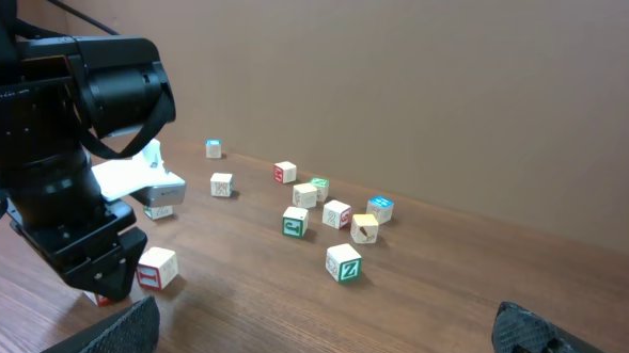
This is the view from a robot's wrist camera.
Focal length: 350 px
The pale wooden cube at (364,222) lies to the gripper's right.
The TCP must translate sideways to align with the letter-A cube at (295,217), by 4.5 centimetres left.
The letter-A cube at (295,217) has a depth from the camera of 47.1 centimetres.
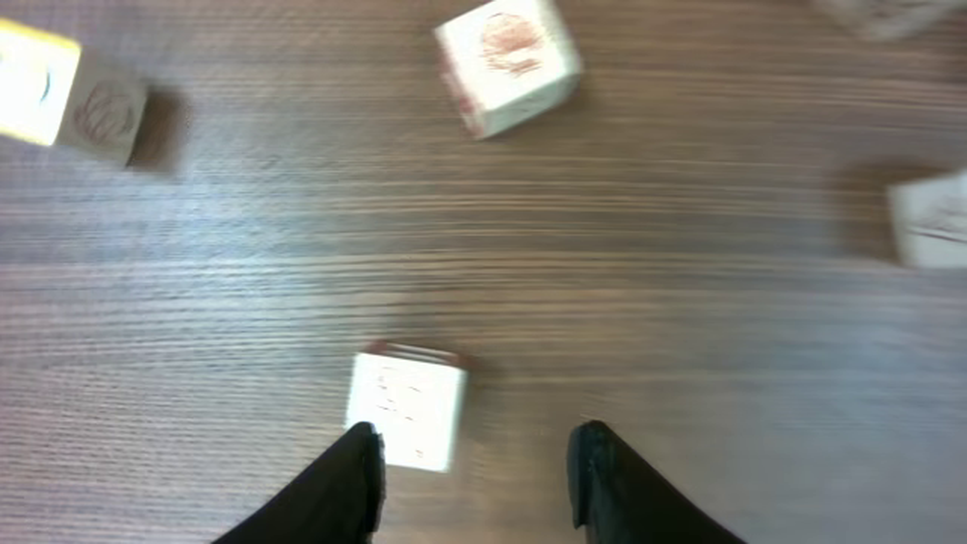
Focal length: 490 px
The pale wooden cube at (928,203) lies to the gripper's right.
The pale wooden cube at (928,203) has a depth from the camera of 16.6 centimetres.
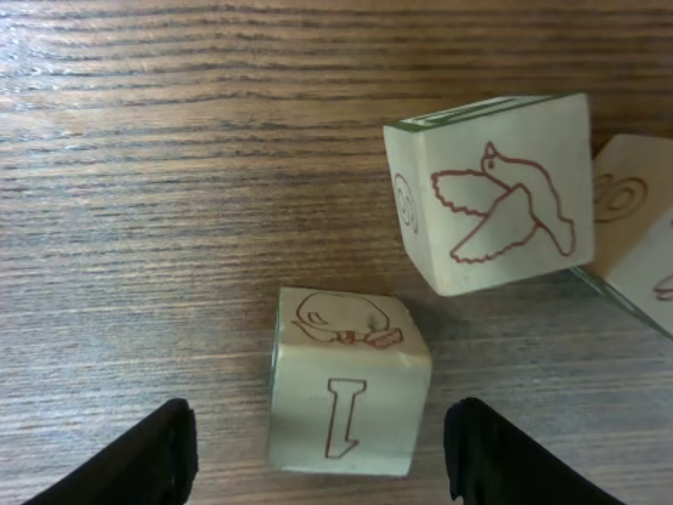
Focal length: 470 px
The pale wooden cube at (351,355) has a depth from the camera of 8.7 centimetres.
